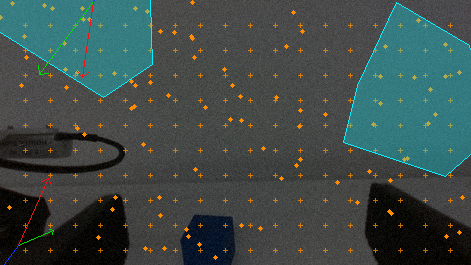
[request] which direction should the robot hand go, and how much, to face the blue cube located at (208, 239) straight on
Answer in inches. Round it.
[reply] 1 inch left and 7 inches down should do it.
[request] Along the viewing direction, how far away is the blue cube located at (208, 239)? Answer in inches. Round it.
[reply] It's 15 inches away.
